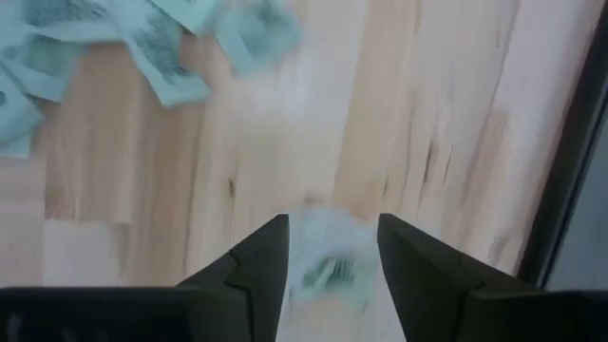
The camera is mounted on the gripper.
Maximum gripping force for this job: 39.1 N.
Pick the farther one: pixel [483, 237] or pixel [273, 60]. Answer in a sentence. Pixel [483, 237] is the farther one.
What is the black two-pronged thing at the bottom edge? The gripper's fingers
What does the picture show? A blurry view from above of a dark two-fingered gripper over a wooden surface with several pale green, packet-like items on it.
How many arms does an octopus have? An octopus has eight arms.
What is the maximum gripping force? The maximum gripping force is 39.1 N.
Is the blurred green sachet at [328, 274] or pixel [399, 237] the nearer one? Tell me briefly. Looks like pixel [399, 237].
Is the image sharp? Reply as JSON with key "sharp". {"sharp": false}
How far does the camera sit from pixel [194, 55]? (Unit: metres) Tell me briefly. Roughly 0.179 m.
